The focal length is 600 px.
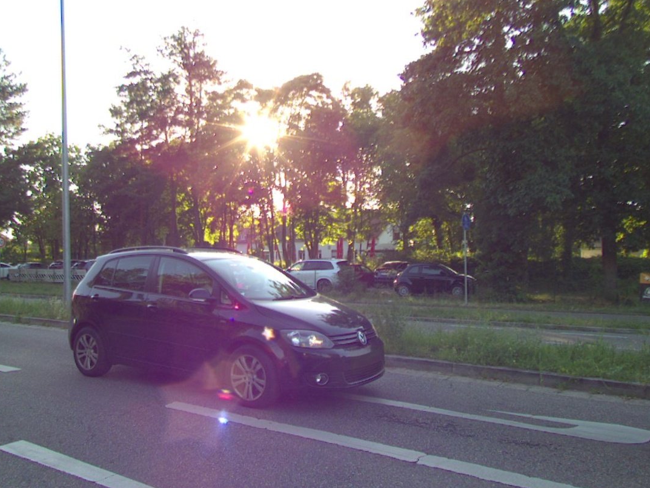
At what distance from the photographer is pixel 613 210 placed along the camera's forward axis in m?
22.2

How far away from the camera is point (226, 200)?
43.6 m

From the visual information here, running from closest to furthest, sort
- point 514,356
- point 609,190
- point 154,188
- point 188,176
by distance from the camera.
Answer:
point 514,356, point 609,190, point 154,188, point 188,176

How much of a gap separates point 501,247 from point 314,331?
2115cm

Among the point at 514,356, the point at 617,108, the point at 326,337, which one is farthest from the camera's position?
the point at 617,108

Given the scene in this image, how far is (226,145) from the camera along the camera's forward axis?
45.3 meters

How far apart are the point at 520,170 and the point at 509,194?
235cm

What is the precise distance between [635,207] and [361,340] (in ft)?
61.8

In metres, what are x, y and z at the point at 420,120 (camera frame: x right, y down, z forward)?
(3.21, -4.15, 21.66)

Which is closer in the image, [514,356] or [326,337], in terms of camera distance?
[326,337]

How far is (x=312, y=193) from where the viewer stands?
144ft

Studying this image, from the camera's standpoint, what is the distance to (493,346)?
26.5 ft

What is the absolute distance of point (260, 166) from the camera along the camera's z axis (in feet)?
153

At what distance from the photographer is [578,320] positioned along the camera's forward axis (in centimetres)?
1771

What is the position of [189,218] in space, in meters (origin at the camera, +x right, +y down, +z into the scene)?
(-13.75, -2.52, 59.76)

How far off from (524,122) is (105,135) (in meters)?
42.9

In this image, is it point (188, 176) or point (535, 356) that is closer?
point (535, 356)

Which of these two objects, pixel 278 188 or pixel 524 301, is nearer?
pixel 524 301

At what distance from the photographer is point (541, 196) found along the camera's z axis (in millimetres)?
20011

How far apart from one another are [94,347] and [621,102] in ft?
60.6

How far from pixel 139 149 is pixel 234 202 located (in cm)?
1173

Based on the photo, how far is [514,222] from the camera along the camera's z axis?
24894mm

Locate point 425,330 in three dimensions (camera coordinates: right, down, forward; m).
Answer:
(1.48, 1.26, 9.44)
